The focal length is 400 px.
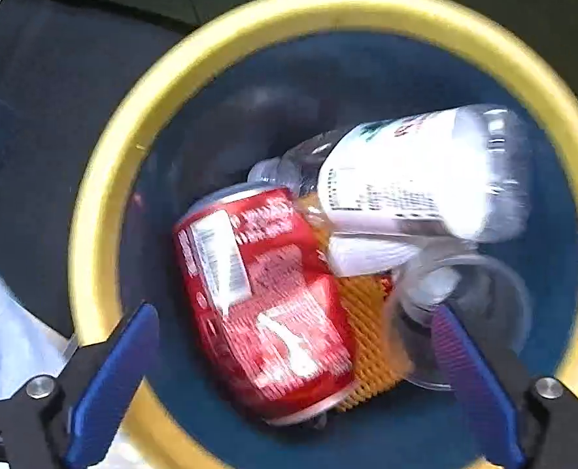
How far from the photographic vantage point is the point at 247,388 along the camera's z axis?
0.594ft

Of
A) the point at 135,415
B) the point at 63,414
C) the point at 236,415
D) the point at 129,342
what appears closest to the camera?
the point at 63,414

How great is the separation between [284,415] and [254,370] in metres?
0.03

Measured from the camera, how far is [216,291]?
0.613ft

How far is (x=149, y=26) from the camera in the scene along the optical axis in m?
0.84

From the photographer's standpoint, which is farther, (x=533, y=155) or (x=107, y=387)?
(x=533, y=155)

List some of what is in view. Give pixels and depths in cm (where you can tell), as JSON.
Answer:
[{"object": "red aluminium cola can", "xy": [267, 304], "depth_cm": 18.7}, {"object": "clear plastic bottle", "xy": [419, 172]}]

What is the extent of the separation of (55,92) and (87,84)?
9.9 cm

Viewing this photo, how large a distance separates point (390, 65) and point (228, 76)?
8.4cm

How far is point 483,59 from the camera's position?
16.6 cm

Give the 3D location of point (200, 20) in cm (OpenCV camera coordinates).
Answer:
(-19.0, -44.8, 75.0)

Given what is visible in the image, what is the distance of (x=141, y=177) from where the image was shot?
0.17 meters

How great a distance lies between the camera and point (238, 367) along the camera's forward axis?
0.597ft

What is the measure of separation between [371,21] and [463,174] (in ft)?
0.28

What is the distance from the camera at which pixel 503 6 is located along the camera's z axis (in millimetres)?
380

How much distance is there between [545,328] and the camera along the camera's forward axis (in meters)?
0.17

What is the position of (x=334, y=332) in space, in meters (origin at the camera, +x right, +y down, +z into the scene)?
(0.022, 0.047, 0.188)

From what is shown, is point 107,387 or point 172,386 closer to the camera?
point 107,387
